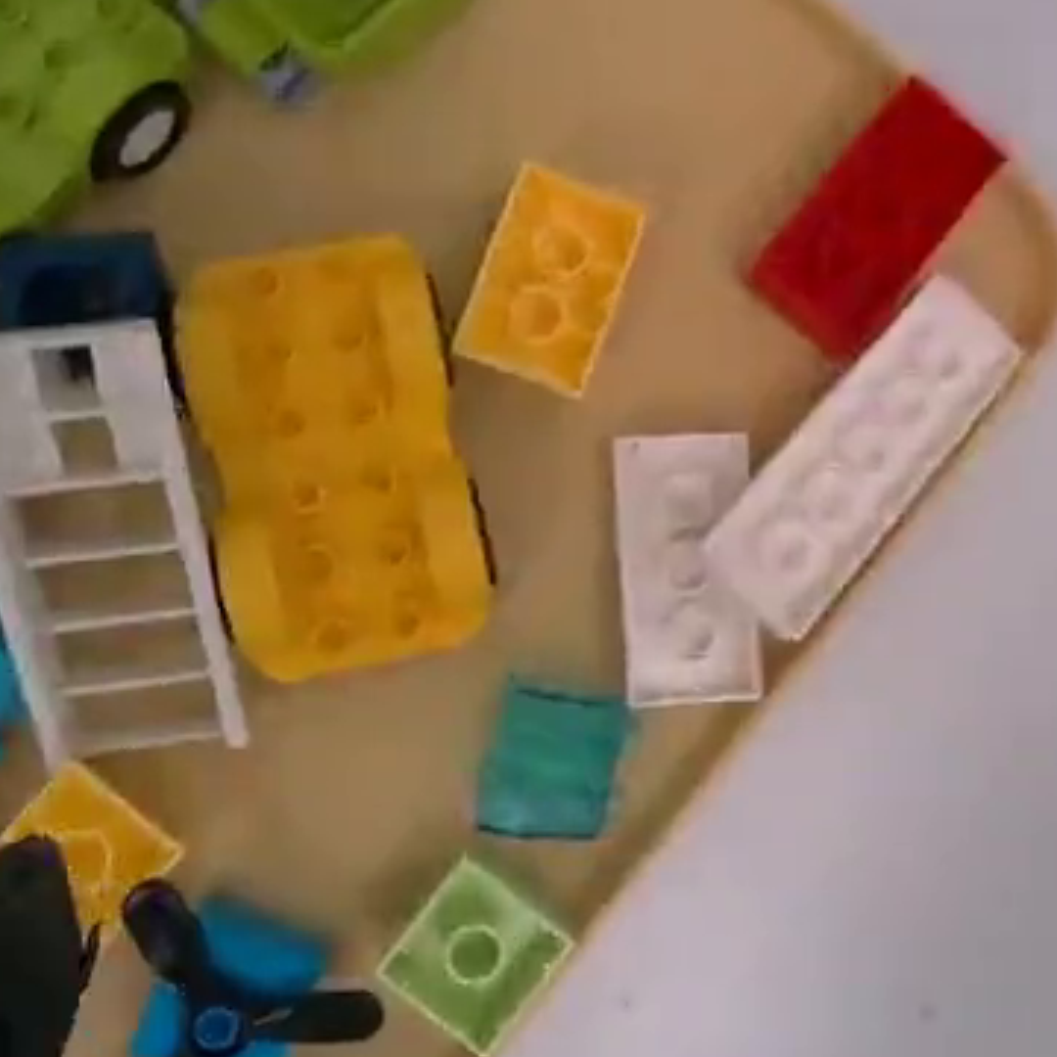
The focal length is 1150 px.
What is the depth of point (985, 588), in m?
0.30
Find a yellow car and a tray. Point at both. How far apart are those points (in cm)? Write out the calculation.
Yellow car: pixel (336, 450), depth ≈ 25.7 cm
Tray: pixel (653, 45), depth ≈ 29.7 cm
Offset across the image ≈ 12.8 cm
Depth offset = 29.7 - 25.7 = 4.0 cm
Distance = sqrt(offset across the image^2 + depth offset^2) = sqrt(12.8^2 + 4.0^2) = 13.4 cm
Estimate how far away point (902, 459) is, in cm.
28.3
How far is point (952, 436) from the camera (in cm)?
28.7
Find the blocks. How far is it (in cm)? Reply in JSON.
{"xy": [858, 450], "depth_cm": 27.9}
